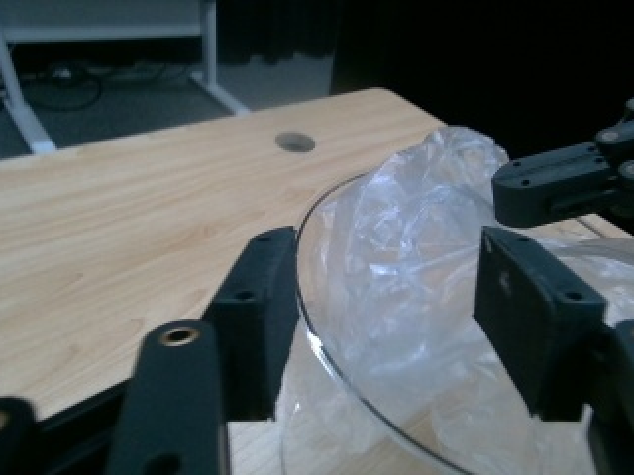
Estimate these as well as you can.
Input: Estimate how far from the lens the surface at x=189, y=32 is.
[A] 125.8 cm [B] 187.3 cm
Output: [B]
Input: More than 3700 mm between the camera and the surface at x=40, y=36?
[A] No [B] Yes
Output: [A]
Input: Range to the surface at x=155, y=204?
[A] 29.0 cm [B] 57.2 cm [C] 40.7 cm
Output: [C]
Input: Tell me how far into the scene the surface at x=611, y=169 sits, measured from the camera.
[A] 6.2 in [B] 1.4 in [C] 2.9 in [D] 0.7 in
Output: [A]
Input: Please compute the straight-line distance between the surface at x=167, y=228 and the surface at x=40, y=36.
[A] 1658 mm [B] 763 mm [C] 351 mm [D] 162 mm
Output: [A]
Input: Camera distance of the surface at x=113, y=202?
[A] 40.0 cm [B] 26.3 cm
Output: [A]
